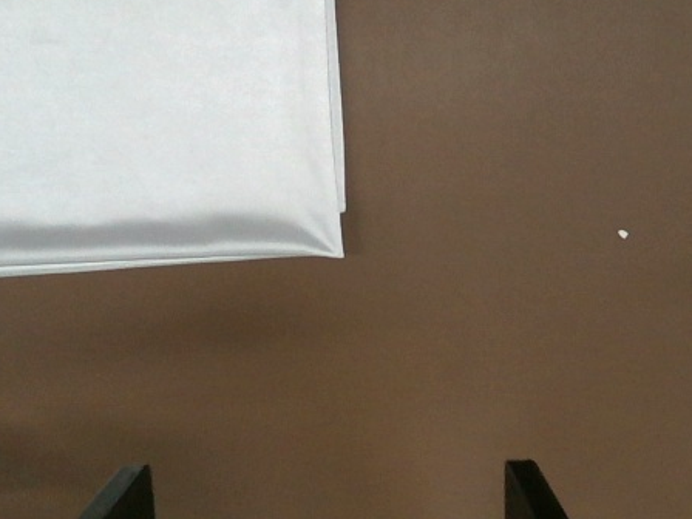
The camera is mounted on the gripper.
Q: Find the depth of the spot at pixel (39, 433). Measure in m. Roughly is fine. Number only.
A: 0.62
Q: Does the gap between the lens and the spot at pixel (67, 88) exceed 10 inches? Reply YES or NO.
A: YES
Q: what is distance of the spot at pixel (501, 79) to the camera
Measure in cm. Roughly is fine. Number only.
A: 55
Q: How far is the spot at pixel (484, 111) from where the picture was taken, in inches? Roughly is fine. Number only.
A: 22
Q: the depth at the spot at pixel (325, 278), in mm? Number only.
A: 589
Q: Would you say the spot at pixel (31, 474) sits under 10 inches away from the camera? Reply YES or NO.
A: NO
